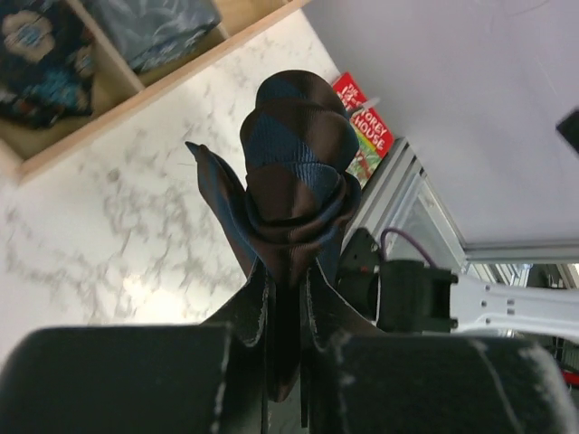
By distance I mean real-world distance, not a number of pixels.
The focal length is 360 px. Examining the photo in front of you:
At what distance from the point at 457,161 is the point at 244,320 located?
0.617 meters

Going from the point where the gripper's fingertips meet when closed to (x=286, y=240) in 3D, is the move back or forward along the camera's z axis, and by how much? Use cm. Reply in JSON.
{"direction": "back", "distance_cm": 3.7}

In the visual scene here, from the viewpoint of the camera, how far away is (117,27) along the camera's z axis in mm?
265

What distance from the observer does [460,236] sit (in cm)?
72.1

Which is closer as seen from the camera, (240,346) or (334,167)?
(240,346)

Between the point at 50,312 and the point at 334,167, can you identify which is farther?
the point at 50,312

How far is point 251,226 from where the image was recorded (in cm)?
11.8

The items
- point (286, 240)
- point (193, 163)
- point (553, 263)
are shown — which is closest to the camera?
point (286, 240)

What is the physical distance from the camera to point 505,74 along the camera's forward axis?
47.5 cm

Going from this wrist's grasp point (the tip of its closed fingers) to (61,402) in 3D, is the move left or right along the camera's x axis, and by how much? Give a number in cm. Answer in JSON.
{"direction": "left", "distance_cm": 1.8}

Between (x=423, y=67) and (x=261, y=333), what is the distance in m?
0.552

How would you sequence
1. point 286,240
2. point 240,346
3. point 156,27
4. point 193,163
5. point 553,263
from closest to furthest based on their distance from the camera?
point 240,346 → point 286,240 → point 156,27 → point 193,163 → point 553,263

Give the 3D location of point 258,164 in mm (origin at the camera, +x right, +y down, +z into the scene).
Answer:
(-12, -18, 118)

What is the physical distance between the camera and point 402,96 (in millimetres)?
574

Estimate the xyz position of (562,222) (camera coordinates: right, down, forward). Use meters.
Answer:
(0.448, 0.007, 0.588)

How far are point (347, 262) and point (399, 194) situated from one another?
0.184m

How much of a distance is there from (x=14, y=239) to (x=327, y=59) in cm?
44.2

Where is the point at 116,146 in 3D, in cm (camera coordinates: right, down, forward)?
(-16.1, -6.5, 31.8)

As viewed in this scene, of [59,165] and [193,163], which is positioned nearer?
[59,165]

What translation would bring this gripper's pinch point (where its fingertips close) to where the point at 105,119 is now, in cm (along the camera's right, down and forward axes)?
(-14.4, -9.4, 12.1)

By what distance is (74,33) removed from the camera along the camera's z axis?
0.782 ft

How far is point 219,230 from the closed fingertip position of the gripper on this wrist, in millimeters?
240

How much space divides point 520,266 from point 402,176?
1.343 feet

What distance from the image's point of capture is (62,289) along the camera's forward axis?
0.280m

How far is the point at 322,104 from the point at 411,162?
552 millimetres

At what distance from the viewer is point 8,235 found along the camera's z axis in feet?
0.859

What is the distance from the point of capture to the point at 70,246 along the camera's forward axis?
0.286 metres
